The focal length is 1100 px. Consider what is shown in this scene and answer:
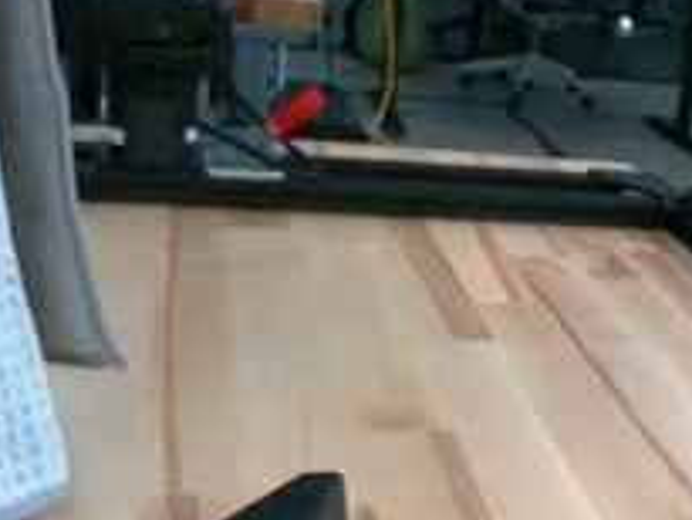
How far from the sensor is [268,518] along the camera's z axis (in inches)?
3.74

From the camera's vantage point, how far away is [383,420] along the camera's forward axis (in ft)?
1.611

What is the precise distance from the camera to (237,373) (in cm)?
52.6

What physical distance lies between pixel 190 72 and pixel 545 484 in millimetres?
393

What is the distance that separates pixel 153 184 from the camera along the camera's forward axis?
29.16 inches

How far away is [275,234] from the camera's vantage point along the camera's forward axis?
2.348ft

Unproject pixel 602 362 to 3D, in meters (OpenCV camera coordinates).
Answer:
(0.134, 0.054, 0.563)

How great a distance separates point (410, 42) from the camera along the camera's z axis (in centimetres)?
504.8

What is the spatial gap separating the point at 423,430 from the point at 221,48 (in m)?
0.334

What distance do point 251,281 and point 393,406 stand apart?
161mm

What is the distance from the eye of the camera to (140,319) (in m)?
0.577

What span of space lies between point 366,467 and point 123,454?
0.310ft

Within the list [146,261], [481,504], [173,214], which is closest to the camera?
[481,504]

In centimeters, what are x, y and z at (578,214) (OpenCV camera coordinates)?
(17.0, -3.3, 79.2)

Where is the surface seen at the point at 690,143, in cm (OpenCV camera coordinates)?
(154.3, -52.7, 480.6)

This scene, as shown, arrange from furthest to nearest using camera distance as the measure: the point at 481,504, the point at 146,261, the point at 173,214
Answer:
the point at 173,214 → the point at 146,261 → the point at 481,504

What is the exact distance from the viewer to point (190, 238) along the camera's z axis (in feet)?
2.279

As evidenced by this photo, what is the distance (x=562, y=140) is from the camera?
459.4 centimetres

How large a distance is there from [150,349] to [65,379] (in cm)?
4.8

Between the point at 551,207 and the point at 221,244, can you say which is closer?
the point at 221,244

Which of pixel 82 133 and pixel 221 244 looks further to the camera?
pixel 82 133

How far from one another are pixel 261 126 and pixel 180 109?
6.3 centimetres
